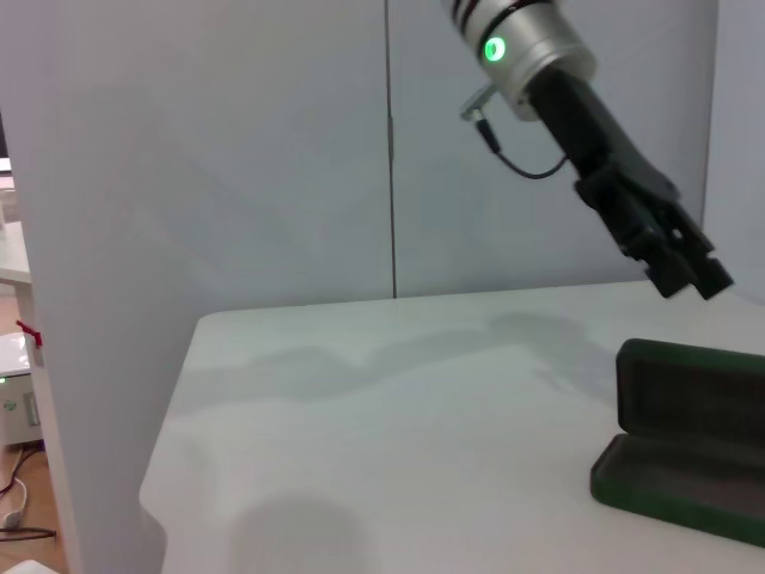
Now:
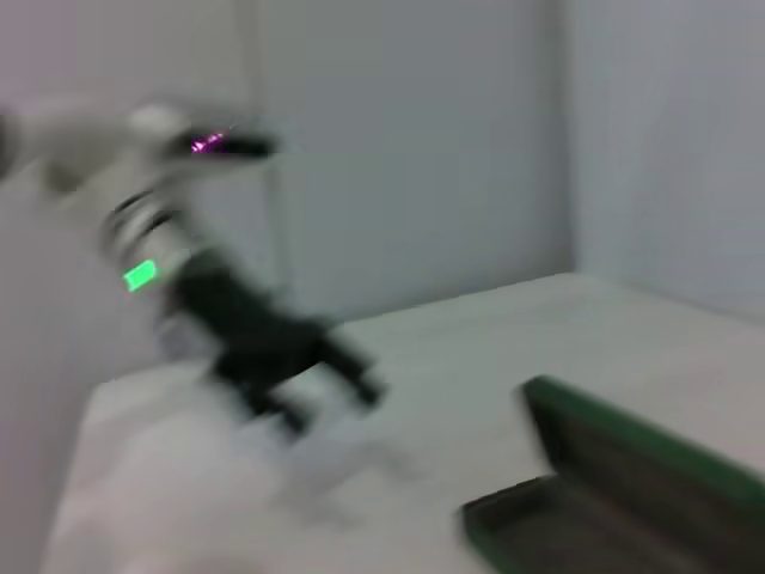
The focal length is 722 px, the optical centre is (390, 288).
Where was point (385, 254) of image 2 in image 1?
[479, 235]
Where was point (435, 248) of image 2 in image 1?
[531, 236]
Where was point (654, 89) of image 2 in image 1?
out of view
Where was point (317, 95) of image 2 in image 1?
[436, 63]
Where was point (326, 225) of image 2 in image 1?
[424, 197]
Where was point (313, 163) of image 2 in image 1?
[421, 132]
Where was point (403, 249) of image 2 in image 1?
[498, 232]
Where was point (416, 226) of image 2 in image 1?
[515, 211]
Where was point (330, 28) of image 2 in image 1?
out of view
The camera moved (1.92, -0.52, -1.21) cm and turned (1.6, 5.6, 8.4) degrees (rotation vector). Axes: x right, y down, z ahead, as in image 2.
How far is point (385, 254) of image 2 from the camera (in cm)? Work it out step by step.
Match in image 1: (479, 235)
Lens distortion: small
With the camera's turn undone = (479, 235) rotated by (-1.6, -5.6, -8.4) degrees = (401, 248)
Parallax in x = 401 - 385 = 16 px
Pixels from centre = 401 - 390 = 11 px
Depth = (focal length · move right - pixels from centre · move ahead) / parallax = (722 · 1.92 - 11 · (-1.21)) / 16 = (1386.24 - (-13.31)) / 16 = 1399.55 / 16 = 87.5 cm
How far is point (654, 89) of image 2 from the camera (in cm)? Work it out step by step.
Match in image 1: out of view, so can't triangulate
Depth by eye ≈ 75.5 cm
